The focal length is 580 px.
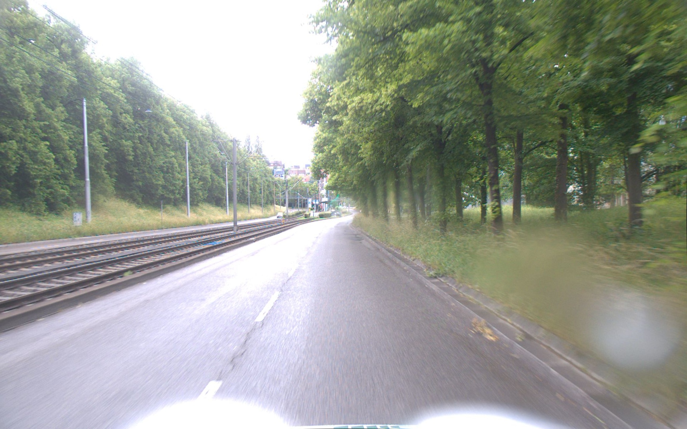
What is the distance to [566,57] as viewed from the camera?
852 cm

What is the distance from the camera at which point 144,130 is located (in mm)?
65940

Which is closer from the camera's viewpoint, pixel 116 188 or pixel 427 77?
pixel 427 77

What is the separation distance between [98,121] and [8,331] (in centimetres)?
4932

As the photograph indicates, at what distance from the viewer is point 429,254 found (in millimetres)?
15748

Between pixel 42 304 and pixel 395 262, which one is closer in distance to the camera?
pixel 42 304

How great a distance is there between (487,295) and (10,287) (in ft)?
31.4

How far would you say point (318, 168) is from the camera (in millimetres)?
46619

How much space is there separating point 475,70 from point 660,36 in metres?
6.88

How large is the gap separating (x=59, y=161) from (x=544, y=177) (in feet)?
125

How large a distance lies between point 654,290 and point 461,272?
572 centimetres

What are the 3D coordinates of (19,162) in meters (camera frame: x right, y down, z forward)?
(-22.12, -3.09, 38.76)

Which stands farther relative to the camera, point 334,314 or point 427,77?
point 427,77

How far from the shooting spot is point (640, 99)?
18.5 meters

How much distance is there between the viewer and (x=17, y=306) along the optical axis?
9.24 m

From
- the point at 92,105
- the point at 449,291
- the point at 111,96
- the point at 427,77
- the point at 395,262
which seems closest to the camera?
the point at 449,291

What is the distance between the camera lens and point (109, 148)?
6037 cm

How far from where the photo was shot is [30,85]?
3900 cm

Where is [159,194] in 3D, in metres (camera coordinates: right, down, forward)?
(-22.53, -1.86, 68.72)

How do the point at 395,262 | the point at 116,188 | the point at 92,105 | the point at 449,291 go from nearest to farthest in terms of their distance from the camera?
the point at 449,291 < the point at 395,262 < the point at 92,105 < the point at 116,188

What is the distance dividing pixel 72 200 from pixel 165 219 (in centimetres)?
1780

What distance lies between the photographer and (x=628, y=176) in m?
37.8

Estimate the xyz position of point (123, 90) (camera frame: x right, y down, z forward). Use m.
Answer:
(-24.99, -12.70, 63.93)
